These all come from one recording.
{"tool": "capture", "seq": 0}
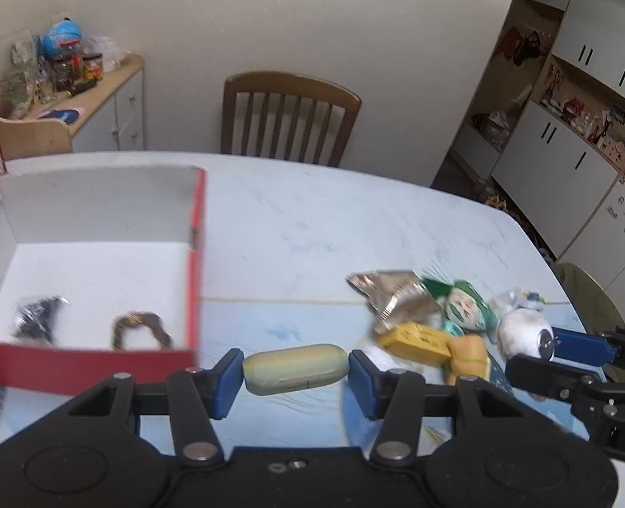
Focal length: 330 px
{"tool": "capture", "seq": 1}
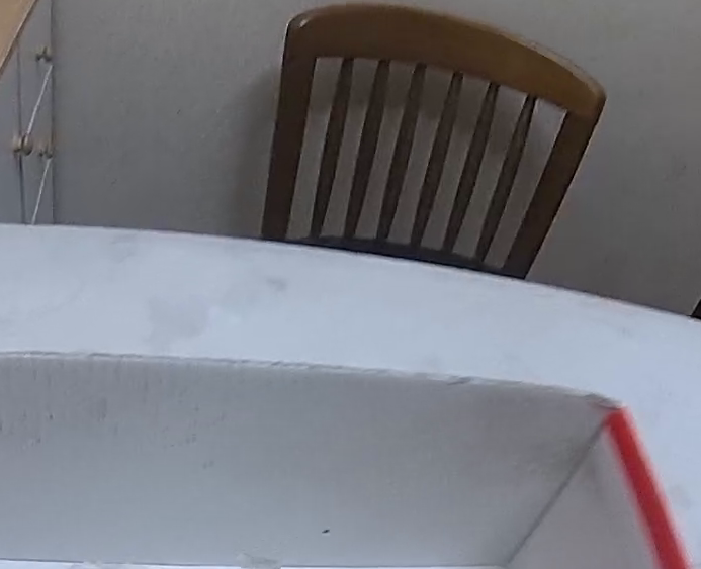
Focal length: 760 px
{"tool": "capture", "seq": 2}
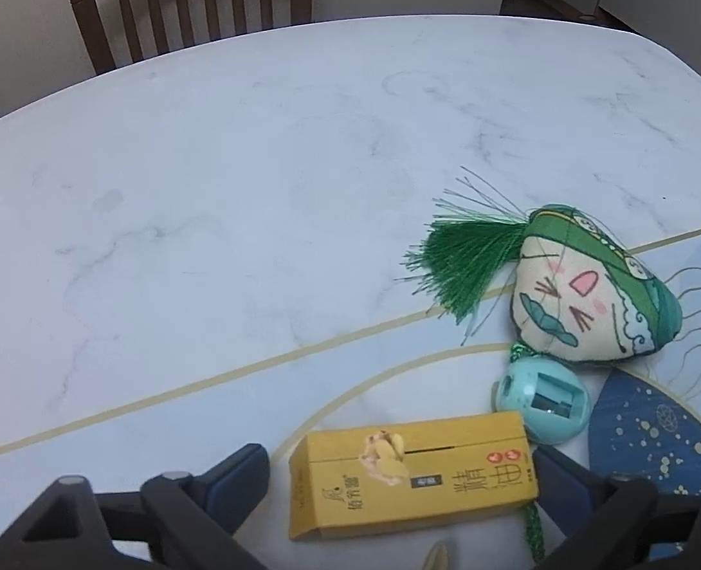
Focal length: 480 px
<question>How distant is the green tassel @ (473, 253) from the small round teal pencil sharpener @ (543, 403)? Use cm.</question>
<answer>about 8.7 cm</answer>
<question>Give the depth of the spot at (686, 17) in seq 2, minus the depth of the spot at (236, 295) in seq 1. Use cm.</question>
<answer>106.8 cm</answer>
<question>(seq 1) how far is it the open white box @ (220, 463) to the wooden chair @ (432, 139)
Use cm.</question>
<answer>about 90.7 cm</answer>
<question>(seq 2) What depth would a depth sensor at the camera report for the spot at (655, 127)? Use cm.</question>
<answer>about 30.4 cm</answer>
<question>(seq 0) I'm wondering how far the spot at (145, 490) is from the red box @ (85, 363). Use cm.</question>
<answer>about 18.7 cm</answer>
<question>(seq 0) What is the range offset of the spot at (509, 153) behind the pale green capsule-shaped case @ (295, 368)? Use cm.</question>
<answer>about 213.4 cm</answer>
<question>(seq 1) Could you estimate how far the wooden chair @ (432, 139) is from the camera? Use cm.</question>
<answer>about 109.8 cm</answer>
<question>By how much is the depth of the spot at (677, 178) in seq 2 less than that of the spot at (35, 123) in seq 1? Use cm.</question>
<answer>57.2 cm</answer>
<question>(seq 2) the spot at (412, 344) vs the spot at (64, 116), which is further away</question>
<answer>the spot at (64, 116)</answer>
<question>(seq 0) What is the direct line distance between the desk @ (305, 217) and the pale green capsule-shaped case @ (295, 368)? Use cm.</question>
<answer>about 35.5 cm</answer>
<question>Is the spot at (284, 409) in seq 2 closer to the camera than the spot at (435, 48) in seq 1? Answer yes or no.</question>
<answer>yes</answer>
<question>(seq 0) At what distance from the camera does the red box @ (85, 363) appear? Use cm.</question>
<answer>about 17.6 cm</answer>
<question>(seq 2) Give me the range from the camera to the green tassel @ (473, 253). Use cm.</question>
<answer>about 22.0 cm</answer>
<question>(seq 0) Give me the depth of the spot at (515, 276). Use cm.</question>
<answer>about 52.8 cm</answer>
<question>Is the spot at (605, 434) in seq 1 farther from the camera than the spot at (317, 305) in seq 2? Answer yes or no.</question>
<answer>yes</answer>
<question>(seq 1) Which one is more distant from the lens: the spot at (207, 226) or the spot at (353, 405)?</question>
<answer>the spot at (207, 226)</answer>
